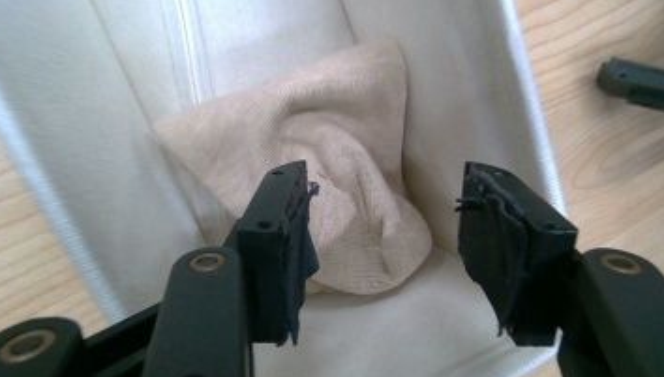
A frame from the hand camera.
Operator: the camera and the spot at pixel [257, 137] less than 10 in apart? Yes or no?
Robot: yes
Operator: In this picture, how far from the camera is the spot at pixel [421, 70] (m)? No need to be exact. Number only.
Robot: 0.14
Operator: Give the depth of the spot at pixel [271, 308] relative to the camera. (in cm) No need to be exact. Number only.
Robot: 8
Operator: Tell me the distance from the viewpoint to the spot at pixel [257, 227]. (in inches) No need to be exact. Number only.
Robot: 3
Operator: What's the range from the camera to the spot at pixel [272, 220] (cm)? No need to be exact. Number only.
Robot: 8
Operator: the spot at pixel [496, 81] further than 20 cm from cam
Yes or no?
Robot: no
